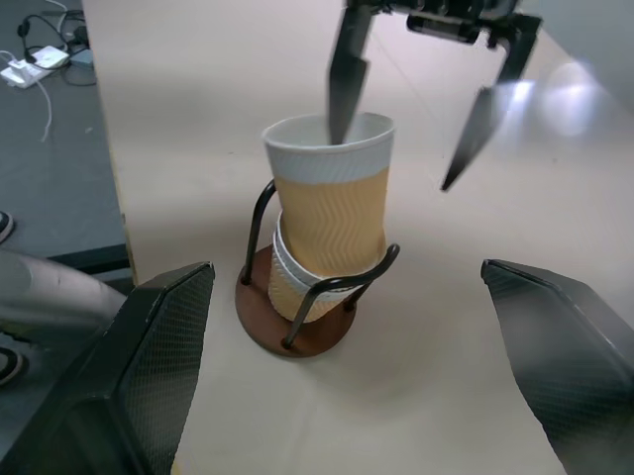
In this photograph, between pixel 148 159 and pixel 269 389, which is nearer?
pixel 269 389

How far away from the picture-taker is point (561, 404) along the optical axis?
2.84 inches

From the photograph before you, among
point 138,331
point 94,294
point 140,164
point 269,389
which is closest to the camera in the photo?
point 138,331

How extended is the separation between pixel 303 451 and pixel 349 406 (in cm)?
4.9

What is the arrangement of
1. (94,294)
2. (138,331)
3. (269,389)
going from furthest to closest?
(94,294) → (269,389) → (138,331)

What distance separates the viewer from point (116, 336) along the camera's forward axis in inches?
2.53

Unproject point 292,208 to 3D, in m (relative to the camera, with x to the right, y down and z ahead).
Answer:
(-0.012, -0.017, 0.227)

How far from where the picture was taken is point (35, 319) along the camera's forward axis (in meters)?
0.439

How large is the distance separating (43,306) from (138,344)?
1.547 feet

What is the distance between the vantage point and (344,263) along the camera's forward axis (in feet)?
0.798

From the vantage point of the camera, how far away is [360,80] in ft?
0.676

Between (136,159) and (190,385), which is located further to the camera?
(136,159)

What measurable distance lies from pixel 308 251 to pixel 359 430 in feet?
0.531

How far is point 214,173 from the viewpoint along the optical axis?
40.3 centimetres

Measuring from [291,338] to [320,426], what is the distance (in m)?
0.071

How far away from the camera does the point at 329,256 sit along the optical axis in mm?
239

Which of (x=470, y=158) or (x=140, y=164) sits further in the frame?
(x=140, y=164)

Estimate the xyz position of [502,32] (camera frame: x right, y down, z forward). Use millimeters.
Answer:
(87, -95, 179)

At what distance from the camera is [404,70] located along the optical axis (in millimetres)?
562

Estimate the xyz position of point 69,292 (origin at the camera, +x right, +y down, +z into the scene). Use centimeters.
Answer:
(-29.5, 6.5, 47.0)

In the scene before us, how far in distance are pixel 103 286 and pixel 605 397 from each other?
1.941 ft

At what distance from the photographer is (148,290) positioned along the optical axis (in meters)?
0.076

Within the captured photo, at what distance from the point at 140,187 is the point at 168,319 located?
13.47 inches
